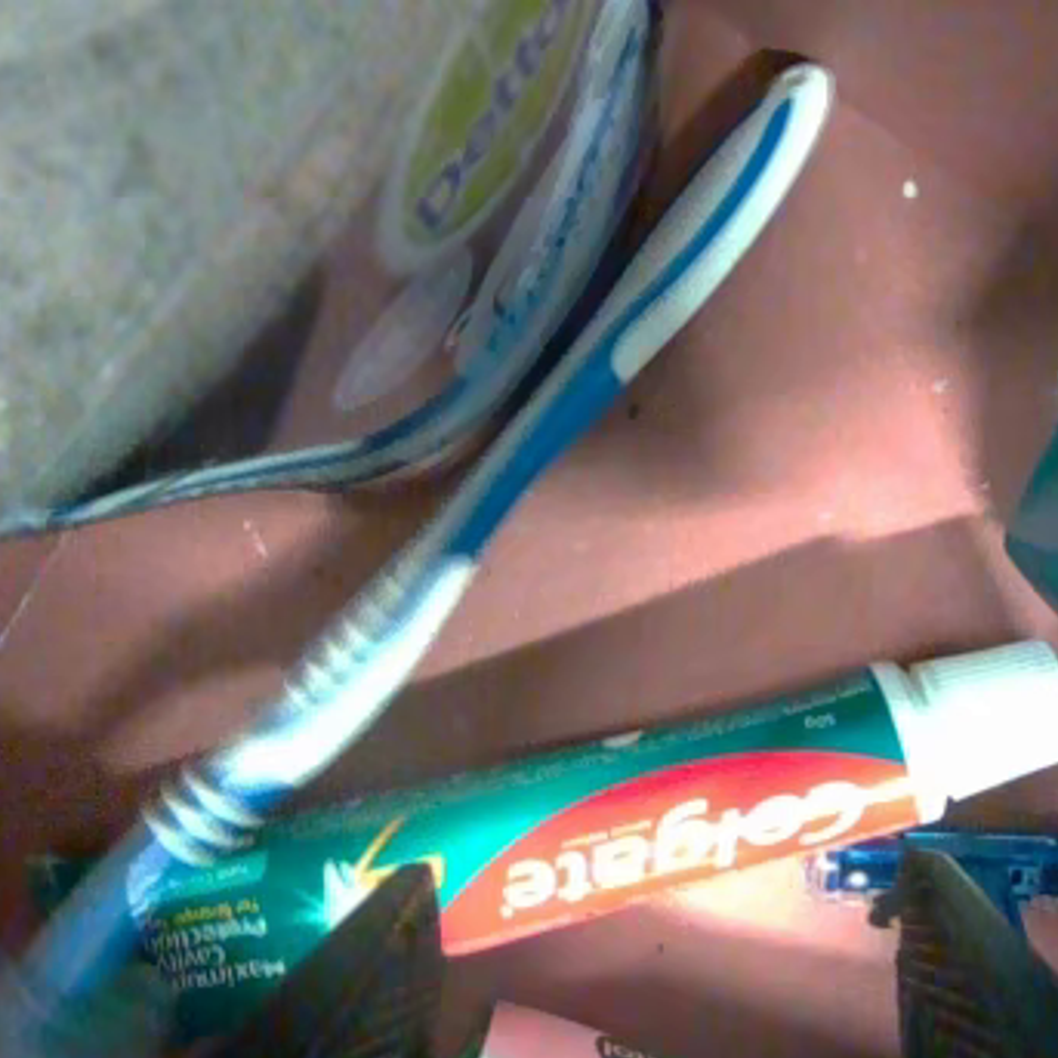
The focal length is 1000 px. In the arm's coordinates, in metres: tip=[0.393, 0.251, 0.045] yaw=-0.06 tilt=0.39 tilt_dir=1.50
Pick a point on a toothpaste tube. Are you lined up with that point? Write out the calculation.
Toothpaste tube: pixel (615, 818)
Going straight down, the gripper lands at: (629, 805)
Error right in the image ~ -0.002 m
Error up in the image ~ -0.001 m
Image right, in the arm's axes = (cos(yaw), sin(yaw)) = (cos(-0.06), sin(-0.06)) = (0.998, -0.060)
Image up, in the arm's axes = (-sin(yaw), cos(yaw)) = (0.060, 0.998)
Move = error right * image right + error up * image up = -0.002 * (0.998, -0.060) + (-0.001) * (0.060, 0.998) = (-0.002, -0.001) m
Goal = tip + move = (0.393, 0.251) + (-0.002, -0.001) = (0.391, 0.250) m
Distance to move = sqrt((-0.002)**2 + (-0.001)**2) = 0.002 m
Lined up (within 0.02 m)? 0.002 < 0.02, so yes
